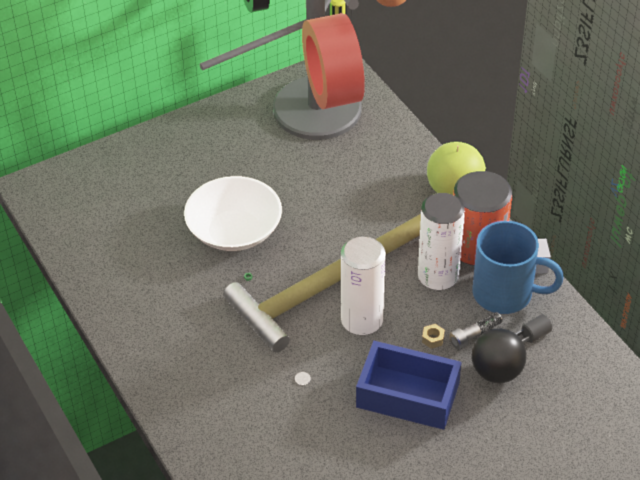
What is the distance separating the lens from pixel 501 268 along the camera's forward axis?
1818 millimetres

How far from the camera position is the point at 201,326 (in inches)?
73.72

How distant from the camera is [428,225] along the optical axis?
1.824m

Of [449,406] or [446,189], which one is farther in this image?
[446,189]

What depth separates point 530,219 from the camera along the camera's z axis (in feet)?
8.875

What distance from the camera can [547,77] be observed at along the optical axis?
2.458 metres

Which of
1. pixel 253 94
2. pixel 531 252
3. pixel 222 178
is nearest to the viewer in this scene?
pixel 531 252

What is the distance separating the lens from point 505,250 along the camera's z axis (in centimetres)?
190.1

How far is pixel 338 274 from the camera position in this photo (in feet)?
6.241

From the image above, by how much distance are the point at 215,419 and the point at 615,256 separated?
0.965 meters

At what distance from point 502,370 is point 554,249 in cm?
93.8

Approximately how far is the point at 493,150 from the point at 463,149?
1.335 m

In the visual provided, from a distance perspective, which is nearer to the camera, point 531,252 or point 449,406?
point 449,406

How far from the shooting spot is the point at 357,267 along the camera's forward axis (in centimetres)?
176.2

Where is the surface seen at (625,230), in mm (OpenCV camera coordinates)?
(503, -16, 2425)

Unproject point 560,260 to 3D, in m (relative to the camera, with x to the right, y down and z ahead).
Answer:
(0.435, 0.037, 2.664)

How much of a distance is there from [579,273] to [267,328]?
0.946 metres
